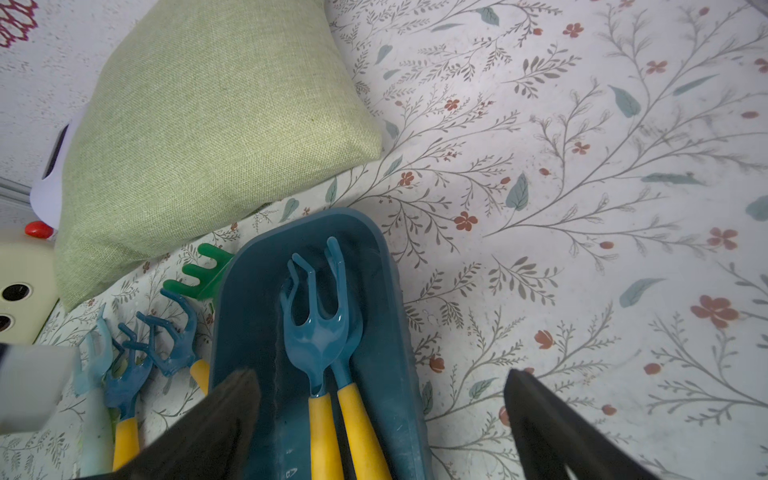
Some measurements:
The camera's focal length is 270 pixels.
**Along the approach direction, how far must the gripper still advance to reach the storage box at pixel [245, 317], in cm? No need to be exact.**
~13 cm

**For alignment with the storage box at pixel [245, 317], what lateral step should the arm take, in cm? No need to be exact.**
left 13 cm

